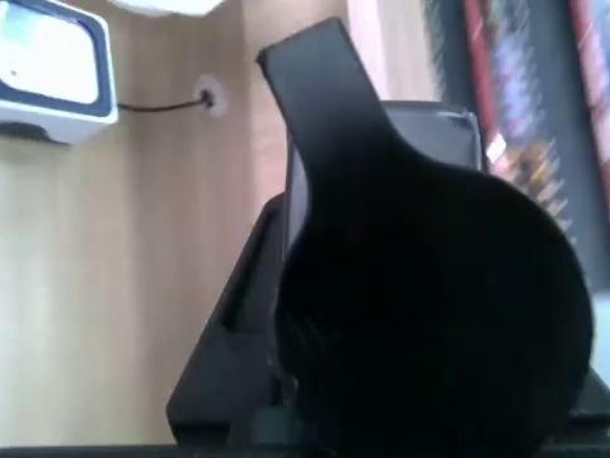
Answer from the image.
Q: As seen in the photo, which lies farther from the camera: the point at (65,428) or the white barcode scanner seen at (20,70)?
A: The point at (65,428)
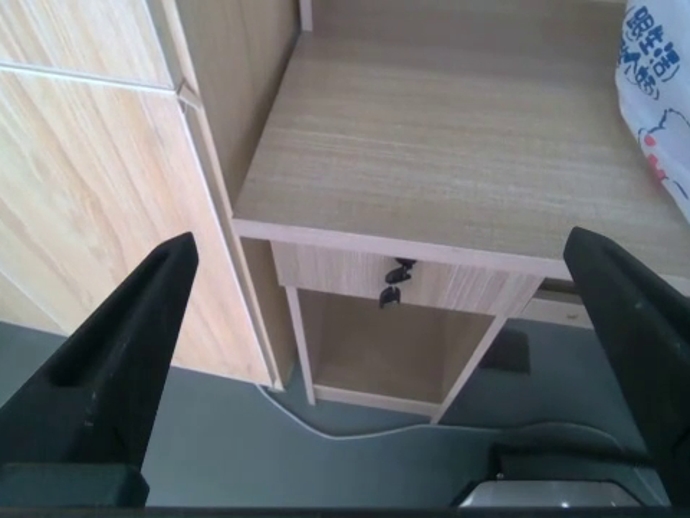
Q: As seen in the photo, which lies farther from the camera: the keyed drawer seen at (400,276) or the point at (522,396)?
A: The point at (522,396)
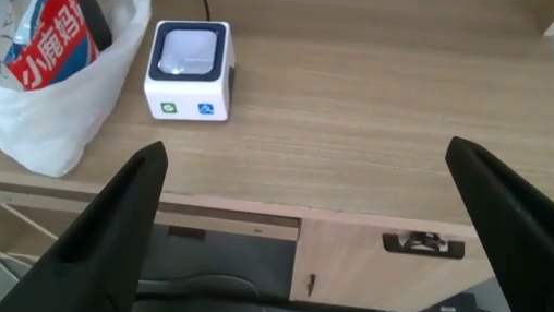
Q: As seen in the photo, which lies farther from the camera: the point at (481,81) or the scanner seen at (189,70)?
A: The point at (481,81)
